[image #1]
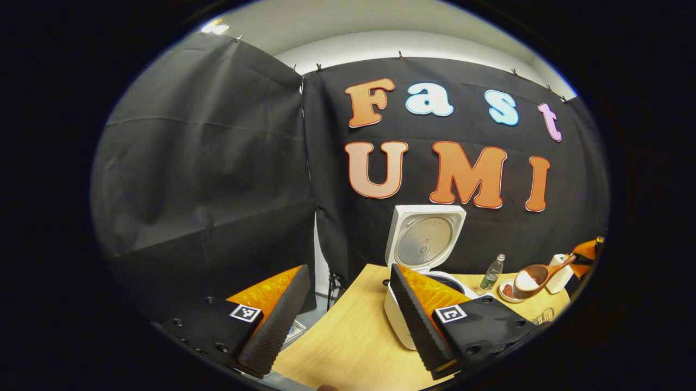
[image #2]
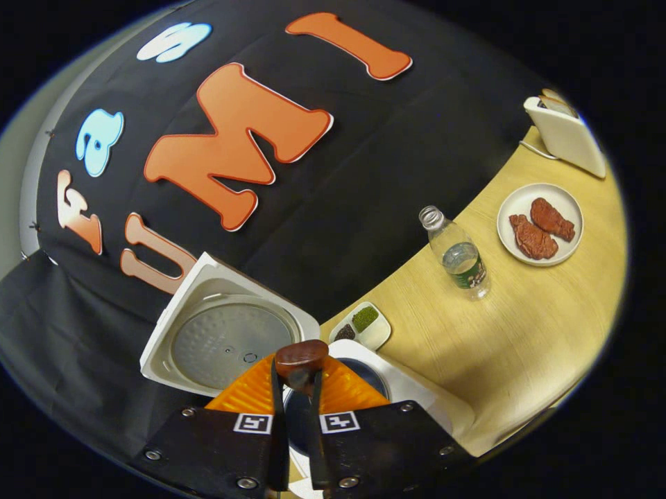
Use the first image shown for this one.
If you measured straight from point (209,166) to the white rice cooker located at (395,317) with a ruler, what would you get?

It comes to 31.1 in.

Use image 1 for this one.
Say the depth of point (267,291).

It's 3.7 in away.

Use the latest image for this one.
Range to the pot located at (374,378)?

Roughly 9.5 in from the viewpoint.

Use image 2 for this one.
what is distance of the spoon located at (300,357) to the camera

Its depth is about 4.2 in.

